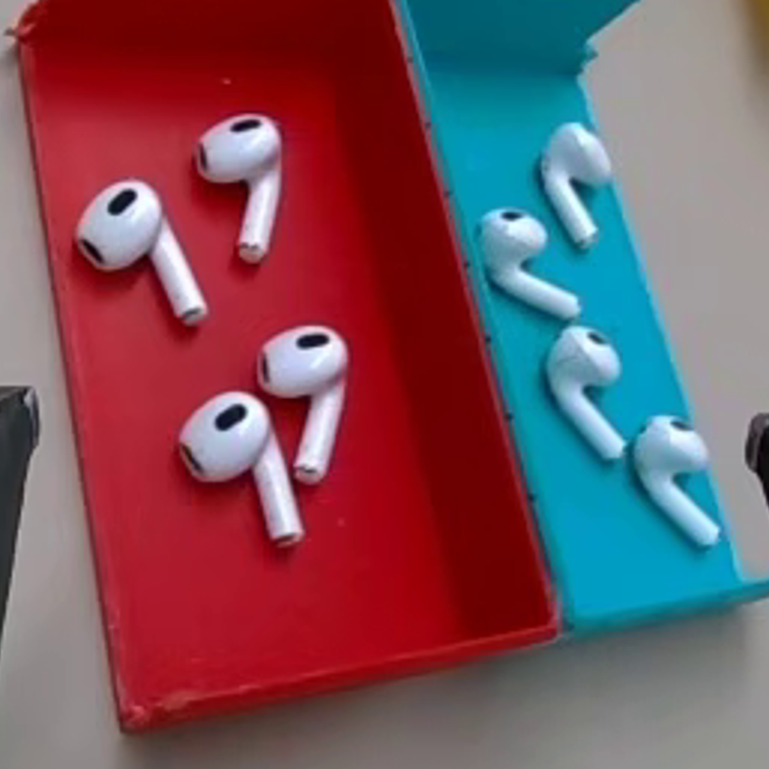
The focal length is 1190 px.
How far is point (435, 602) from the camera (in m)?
0.23
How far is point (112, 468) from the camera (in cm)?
21.7
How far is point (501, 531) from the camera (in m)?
0.22
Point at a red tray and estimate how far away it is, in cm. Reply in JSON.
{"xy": [151, 40], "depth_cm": 25.3}
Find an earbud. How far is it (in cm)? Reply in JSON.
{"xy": [127, 228], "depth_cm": 22.4}
